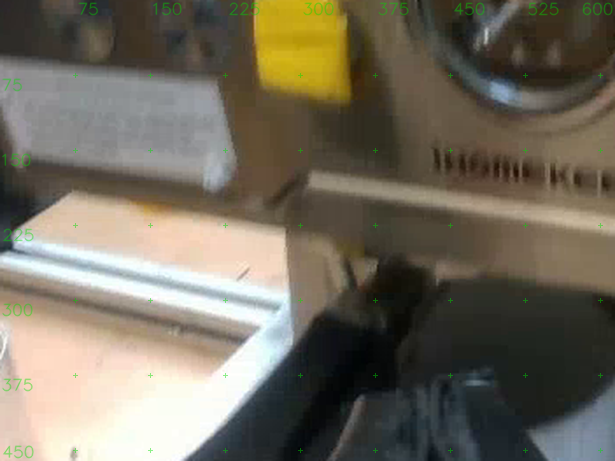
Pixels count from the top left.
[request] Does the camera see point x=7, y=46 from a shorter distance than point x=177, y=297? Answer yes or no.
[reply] Yes
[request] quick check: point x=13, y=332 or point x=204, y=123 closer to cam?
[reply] Point x=204, y=123
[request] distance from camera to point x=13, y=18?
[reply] Roughly 25.6cm
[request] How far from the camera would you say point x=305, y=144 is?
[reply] Roughly 23.1cm
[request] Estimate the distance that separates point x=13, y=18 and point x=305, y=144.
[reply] Roughly 7.7cm
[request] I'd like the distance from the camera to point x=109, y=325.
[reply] Roughly 64.0cm
